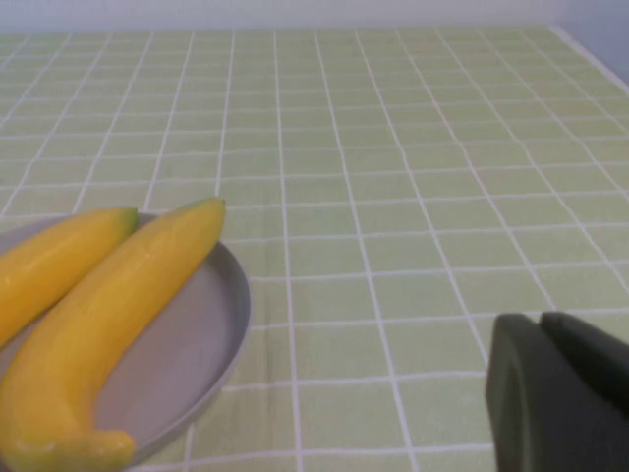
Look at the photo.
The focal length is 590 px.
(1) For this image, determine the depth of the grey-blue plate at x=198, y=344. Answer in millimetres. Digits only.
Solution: 315
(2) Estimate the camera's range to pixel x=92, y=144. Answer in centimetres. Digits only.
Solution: 49.4
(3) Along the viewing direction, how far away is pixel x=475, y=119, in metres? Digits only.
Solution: 0.527
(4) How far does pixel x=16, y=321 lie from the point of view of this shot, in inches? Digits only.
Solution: 11.7
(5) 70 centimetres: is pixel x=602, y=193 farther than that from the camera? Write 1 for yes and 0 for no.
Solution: 0
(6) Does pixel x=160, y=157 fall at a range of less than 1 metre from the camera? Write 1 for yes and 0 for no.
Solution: 1
